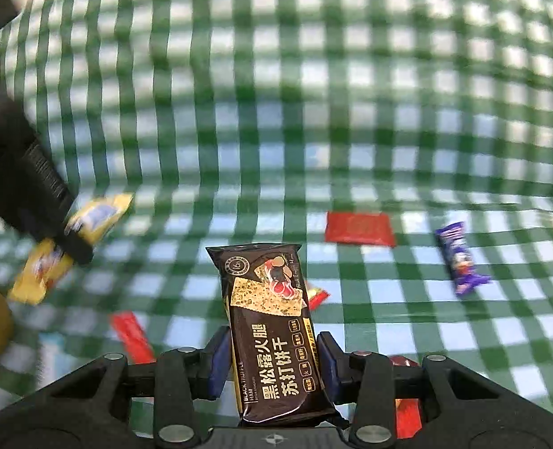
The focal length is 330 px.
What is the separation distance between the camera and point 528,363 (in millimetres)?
211

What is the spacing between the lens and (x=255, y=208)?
42.7 cm

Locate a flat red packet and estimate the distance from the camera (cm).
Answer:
(359, 229), 38.1 cm

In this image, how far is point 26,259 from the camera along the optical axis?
37.2cm

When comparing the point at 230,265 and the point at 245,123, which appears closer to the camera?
the point at 230,265

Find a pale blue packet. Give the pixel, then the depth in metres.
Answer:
[51, 352], 0.247 metres

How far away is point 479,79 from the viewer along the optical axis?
1.222ft

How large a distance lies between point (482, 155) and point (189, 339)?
438mm

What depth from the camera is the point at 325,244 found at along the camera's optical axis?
36.6 centimetres

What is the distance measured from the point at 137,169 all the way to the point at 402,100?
0.380m

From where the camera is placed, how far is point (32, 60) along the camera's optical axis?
0.412 metres

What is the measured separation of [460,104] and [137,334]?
0.471m

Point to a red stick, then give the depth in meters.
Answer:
[130, 333], 0.265 meters

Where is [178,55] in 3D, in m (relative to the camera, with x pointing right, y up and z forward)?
(-0.131, 0.232, 0.401)

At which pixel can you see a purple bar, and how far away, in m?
[460,257], 0.320 m

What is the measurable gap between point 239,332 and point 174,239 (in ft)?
0.924

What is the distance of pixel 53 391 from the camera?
61 mm

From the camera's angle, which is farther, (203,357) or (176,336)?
(176,336)

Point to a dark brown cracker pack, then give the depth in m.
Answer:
[265,298], 0.145 m

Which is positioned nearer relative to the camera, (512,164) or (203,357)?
(203,357)

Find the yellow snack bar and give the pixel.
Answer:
(95, 217)

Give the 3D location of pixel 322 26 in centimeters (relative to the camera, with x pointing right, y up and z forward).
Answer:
(5.9, 26.2, 38.3)

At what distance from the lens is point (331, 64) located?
0.395 metres
